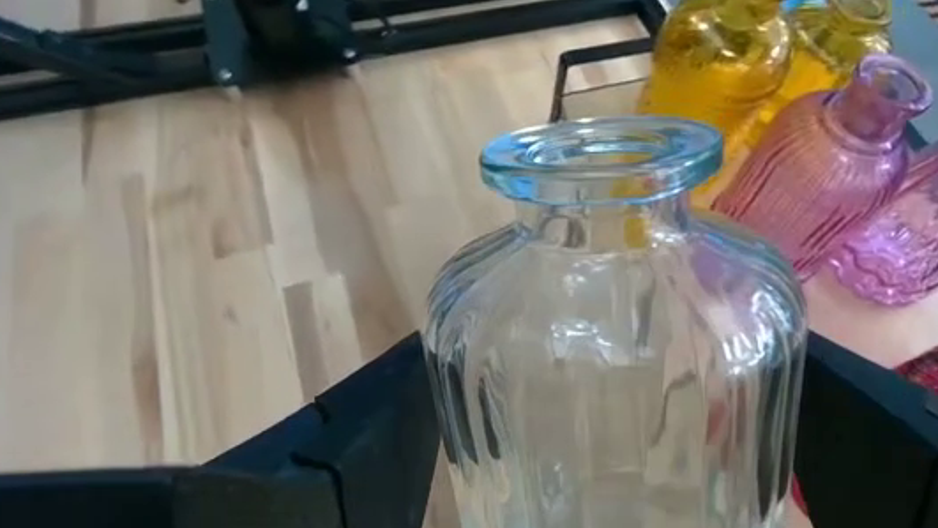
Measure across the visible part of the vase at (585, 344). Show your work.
True size ≈ 5.4 cm
Edges: (426, 344), (804, 344)
Size in the image = 804 - 426 = 378 px
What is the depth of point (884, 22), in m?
0.282
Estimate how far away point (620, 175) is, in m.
0.073
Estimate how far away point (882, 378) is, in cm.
8.1
